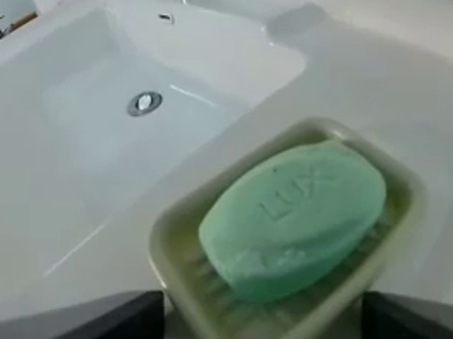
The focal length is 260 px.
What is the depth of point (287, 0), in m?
0.298
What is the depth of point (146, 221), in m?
0.138
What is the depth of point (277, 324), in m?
0.096
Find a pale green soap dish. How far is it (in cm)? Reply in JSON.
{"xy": [242, 334], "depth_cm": 9.5}
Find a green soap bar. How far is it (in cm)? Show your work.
Position in the image: (304, 208)
Edge pixels: (257, 166), (333, 268)
Span in pixels = sqrt((333 - 257)**2 + (268 - 166)**2) = 127 px
True span ~ 5.6 cm
Distance = focal length * true span / span in pixels = 260 * 5.6 / 127 = 11.5 cm
